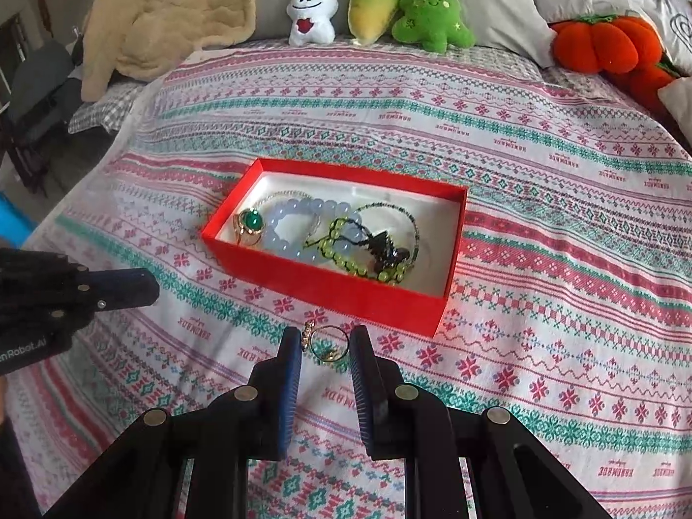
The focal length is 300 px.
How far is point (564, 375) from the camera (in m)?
0.152
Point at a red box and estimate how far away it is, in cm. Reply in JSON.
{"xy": [394, 306], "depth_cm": 17.9}
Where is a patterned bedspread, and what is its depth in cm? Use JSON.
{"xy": [580, 320], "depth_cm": 16.9}
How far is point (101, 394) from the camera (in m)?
0.185
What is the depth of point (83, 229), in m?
0.315
